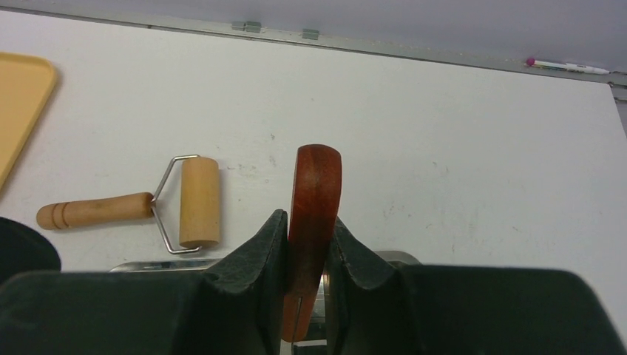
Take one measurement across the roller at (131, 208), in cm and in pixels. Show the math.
True size ~ 19.3 cm
Edge pixels: (36, 216), (219, 201)
Size in pixels = sqrt((219 - 36)**2 + (216 - 201)**2) = 184 px
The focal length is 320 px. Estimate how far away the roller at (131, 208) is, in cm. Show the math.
Distance = focal length * true size / size in pixels = 320 * 19.3 / 184 = 33.6 cm
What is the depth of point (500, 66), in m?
0.493
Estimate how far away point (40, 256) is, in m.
0.135
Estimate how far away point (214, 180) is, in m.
0.355
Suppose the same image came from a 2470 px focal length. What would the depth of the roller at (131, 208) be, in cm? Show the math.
Distance = focal length * true size / size in pixels = 2470 * 19.3 / 184 = 259.1 cm
